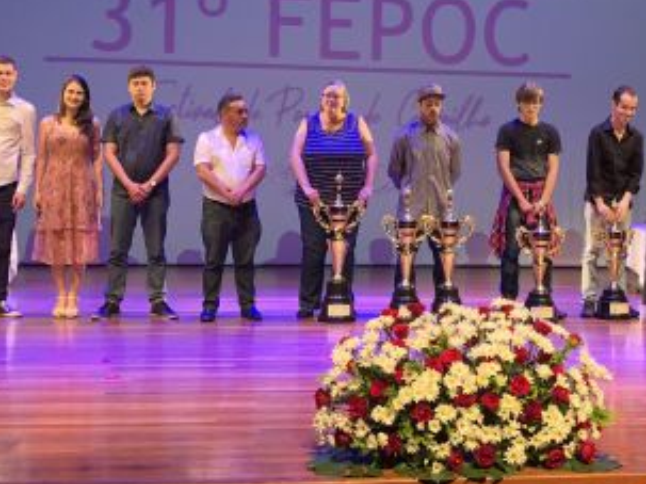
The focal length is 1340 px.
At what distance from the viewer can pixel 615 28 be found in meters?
11.1

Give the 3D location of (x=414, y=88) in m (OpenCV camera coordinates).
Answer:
(0.75, -1.26, 10.96)

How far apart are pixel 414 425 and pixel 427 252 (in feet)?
28.9

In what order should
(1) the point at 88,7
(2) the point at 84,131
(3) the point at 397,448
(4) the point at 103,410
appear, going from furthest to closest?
(1) the point at 88,7 → (2) the point at 84,131 → (4) the point at 103,410 → (3) the point at 397,448

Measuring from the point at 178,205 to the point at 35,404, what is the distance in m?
6.67

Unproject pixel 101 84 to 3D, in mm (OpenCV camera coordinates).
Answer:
(-1763, -1259, 10805)

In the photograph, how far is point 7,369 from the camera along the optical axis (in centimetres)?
538

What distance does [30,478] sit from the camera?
3289mm

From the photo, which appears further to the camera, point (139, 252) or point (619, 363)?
point (139, 252)

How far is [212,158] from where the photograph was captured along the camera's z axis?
739 cm

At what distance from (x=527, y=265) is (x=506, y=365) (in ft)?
29.3

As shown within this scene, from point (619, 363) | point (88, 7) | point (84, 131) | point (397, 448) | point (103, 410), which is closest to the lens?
point (397, 448)

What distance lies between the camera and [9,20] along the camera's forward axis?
1073cm

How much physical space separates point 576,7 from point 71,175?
537 cm

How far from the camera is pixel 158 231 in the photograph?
752cm

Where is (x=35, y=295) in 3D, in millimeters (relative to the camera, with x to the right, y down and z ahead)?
(-1873, 347, 8893)

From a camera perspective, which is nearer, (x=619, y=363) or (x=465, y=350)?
(x=465, y=350)

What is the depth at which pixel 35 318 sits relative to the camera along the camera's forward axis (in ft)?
24.3

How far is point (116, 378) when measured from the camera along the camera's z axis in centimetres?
513

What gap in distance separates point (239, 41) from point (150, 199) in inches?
143

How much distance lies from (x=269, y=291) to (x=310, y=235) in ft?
6.10

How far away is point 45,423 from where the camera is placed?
4.12m

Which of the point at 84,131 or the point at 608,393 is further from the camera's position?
the point at 84,131
